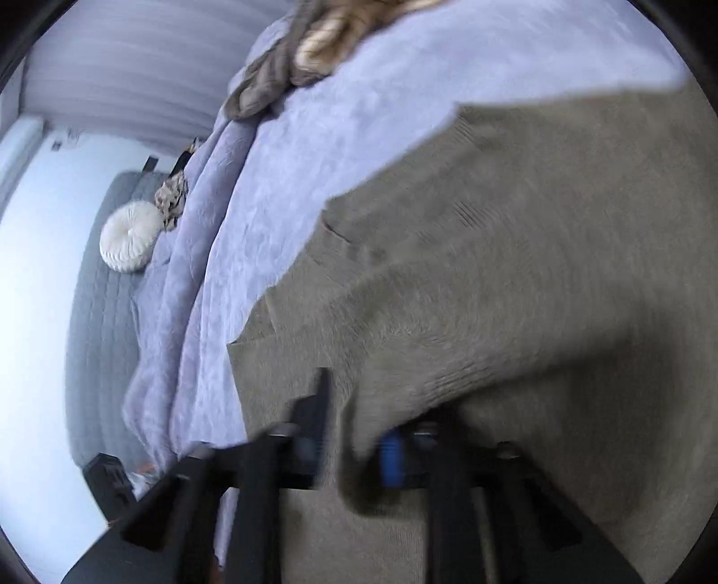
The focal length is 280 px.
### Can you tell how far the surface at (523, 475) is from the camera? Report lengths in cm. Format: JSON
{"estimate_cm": 5.4}

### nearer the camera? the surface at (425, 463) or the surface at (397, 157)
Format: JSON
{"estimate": "surface at (425, 463)"}

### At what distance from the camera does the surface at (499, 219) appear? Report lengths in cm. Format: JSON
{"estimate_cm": 11.0}

